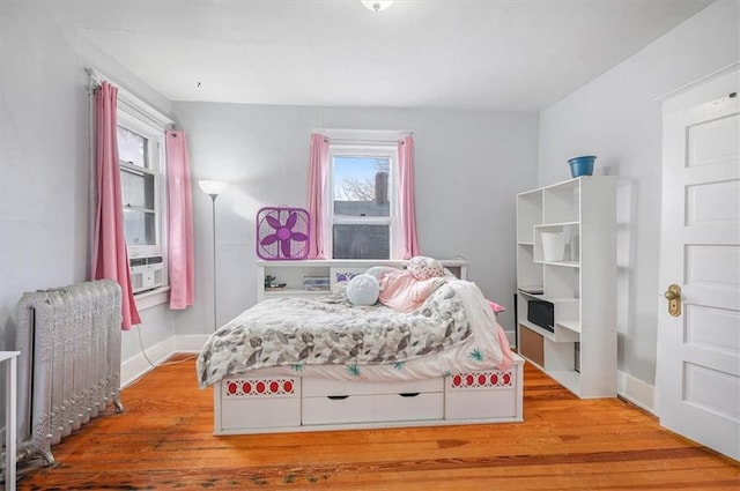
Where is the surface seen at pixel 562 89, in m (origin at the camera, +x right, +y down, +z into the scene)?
(1.74, -1.41, 3.13)

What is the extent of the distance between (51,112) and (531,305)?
383 centimetres

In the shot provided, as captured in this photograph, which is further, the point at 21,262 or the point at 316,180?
the point at 316,180

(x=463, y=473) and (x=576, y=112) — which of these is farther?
(x=576, y=112)

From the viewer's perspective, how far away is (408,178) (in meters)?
3.50

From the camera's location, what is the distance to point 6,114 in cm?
178

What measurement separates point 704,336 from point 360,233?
2.68m

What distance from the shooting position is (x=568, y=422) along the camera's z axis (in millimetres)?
2189

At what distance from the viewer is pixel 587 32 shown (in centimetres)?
226

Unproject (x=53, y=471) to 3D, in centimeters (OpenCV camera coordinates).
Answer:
(-156, 112, 171)

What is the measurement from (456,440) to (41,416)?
7.07 ft

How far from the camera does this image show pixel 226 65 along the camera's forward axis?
8.85 ft

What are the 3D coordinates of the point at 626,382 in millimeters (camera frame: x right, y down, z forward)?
(1885, 1013, 2553)

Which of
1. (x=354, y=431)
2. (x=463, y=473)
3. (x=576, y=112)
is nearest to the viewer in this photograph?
(x=463, y=473)

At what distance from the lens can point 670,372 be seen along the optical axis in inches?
81.1

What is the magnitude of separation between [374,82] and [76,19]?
202 cm

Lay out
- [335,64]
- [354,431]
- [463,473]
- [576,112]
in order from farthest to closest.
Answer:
[576,112], [335,64], [354,431], [463,473]

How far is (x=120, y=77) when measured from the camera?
2715 millimetres

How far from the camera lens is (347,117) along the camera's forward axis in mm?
3553

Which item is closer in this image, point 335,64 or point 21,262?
point 21,262

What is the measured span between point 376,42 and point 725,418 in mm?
2967

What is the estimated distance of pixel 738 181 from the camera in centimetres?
174

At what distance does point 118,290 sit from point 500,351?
8.08 ft
